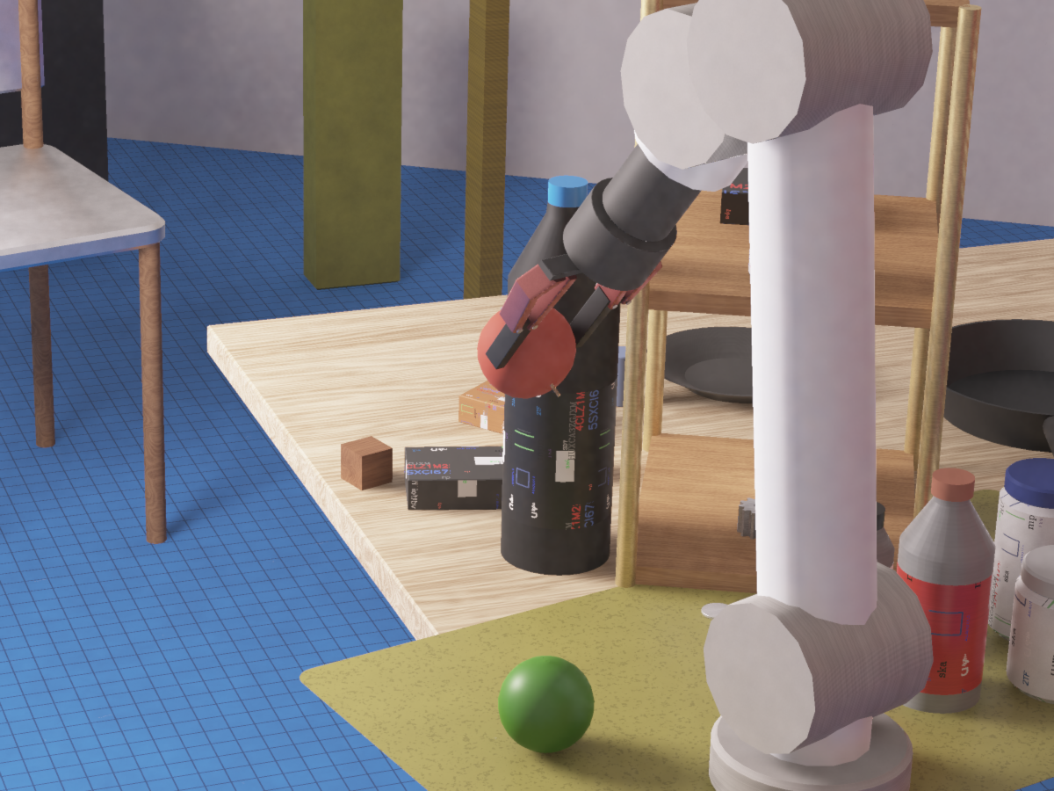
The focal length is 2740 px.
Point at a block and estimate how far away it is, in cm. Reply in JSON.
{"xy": [366, 463], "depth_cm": 229.5}
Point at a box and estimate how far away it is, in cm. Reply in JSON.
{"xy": [453, 477], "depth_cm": 226.2}
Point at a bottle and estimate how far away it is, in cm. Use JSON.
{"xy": [562, 429], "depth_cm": 211.4}
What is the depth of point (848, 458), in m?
1.758
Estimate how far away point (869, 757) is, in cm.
183.6
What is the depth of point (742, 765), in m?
1.822
